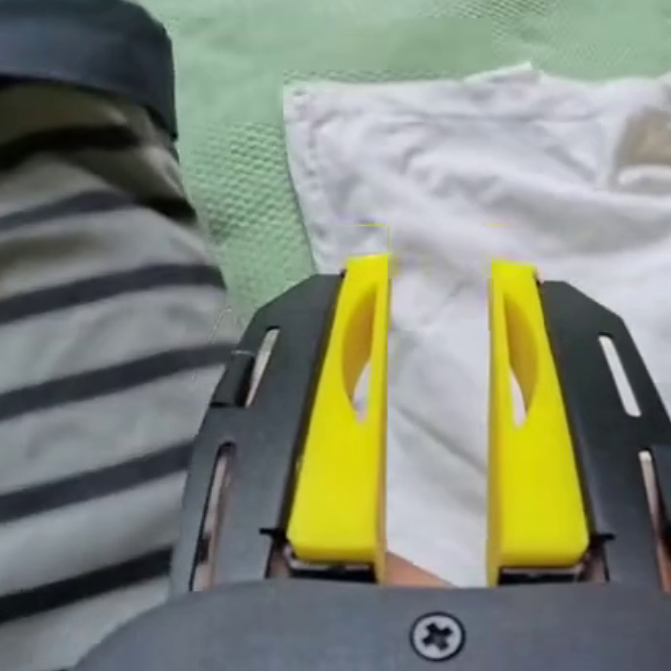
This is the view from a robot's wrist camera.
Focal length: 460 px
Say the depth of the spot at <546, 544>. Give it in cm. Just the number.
6.1
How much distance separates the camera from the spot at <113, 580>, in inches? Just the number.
6.2
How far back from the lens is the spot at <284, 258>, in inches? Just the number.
11.6
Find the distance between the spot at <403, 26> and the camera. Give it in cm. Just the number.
31.2
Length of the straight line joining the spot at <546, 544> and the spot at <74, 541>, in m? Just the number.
0.169
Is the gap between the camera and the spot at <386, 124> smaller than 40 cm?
yes
